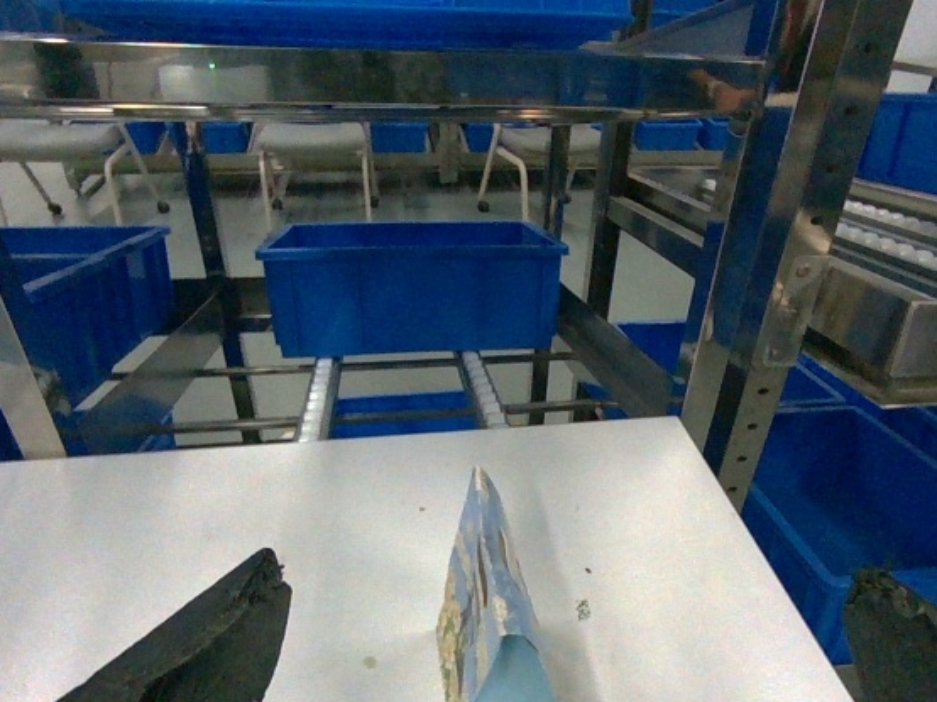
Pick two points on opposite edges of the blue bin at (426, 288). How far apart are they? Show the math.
Physical span ~ 43.4 cm
Endpoints: (270, 290), (557, 287)
Span in pixels = sqrt((557 - 270)**2 + (290 - 287)**2) = 287 px
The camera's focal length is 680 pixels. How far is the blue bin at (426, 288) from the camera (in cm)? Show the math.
Distance = focal length * physical span / span in pixels = 680 * 43.4 / 287 = 102.8 cm
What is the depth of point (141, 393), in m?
0.86
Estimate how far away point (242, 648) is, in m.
0.09
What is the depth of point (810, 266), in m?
0.66
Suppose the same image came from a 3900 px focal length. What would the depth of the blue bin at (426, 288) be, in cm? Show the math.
Distance = focal length * physical span / span in pixels = 3900 * 43.4 / 287 = 589.8 cm
